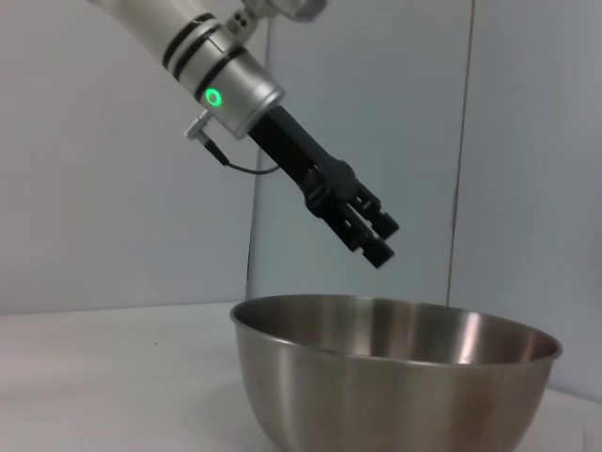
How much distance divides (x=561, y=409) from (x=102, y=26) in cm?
67.7

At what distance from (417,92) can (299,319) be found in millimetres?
400

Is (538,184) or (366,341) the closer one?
(366,341)

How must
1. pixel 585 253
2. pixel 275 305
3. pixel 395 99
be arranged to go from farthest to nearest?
pixel 395 99, pixel 585 253, pixel 275 305

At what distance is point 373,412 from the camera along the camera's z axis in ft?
0.96

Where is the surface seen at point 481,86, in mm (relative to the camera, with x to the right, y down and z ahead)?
(208, -169, 688)

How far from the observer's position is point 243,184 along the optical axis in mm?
868

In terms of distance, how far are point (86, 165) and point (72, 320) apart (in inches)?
7.71

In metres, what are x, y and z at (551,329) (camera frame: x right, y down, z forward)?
(0.262, 0.109, 0.616)

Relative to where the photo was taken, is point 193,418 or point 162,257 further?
point 162,257

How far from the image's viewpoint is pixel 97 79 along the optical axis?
0.73m

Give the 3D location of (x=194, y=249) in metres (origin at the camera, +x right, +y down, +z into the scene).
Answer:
(-0.166, 0.032, 0.835)

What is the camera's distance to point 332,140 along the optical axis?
0.80m

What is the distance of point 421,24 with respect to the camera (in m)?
0.73

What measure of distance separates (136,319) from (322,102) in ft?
1.28

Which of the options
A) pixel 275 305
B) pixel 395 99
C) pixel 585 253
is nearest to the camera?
pixel 275 305

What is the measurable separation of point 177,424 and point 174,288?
404 millimetres

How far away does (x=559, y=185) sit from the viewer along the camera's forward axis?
0.61m

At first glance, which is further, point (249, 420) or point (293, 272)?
point (293, 272)

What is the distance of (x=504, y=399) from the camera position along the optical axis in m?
0.30

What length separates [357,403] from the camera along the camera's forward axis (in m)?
0.29

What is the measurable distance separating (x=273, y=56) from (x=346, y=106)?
5.88 inches

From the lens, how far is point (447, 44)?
2.354 ft
